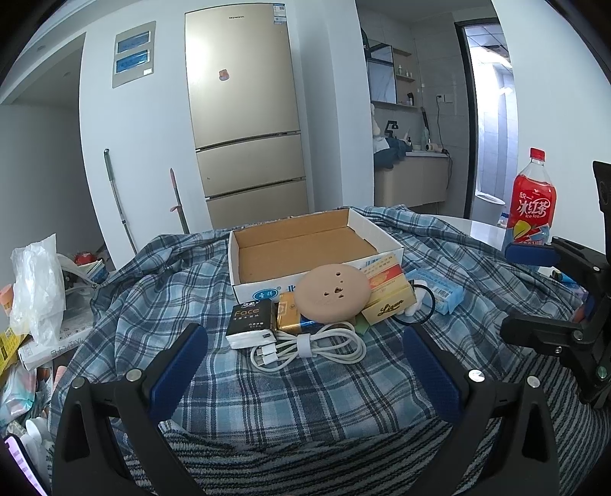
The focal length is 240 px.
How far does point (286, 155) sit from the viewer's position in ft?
3.64

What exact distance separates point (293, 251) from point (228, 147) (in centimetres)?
84.6

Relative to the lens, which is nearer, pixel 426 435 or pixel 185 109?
pixel 426 435

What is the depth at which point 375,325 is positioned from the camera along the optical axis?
0.826ft

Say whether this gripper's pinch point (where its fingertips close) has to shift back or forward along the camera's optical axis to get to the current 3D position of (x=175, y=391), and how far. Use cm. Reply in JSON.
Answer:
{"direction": "back", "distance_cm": 5.8}

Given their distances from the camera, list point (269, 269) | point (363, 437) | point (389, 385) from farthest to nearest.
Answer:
1. point (269, 269)
2. point (389, 385)
3. point (363, 437)

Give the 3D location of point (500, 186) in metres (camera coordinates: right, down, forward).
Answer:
(2.906, -1.049, 2.471)

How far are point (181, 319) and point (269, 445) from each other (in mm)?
217

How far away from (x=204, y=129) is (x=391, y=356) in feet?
3.74

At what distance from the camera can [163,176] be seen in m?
1.35

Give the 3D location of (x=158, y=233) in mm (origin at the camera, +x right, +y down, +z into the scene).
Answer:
(-1093, -178, 1499)

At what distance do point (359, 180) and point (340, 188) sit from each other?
0.433 ft

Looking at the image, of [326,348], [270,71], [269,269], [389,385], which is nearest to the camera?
[389,385]

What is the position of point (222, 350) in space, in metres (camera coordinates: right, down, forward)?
(-0.090, 0.102, 0.230)

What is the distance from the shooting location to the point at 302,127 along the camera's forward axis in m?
1.56

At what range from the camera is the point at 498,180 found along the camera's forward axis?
2.42 metres

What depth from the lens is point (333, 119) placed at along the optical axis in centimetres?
123.0

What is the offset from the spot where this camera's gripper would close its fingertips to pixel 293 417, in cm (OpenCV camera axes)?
(-1.0, 9.9, 3.1)

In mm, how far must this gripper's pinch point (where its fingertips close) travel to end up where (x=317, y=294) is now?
116

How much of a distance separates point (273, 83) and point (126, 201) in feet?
4.21

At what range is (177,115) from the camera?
1.20 metres

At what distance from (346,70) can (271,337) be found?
1.47 meters

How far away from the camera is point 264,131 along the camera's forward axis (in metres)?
1.02

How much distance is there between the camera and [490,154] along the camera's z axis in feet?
7.34

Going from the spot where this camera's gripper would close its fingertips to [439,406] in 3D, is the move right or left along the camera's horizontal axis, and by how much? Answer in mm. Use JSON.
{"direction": "right", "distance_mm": 53}

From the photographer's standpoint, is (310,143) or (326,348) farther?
(310,143)
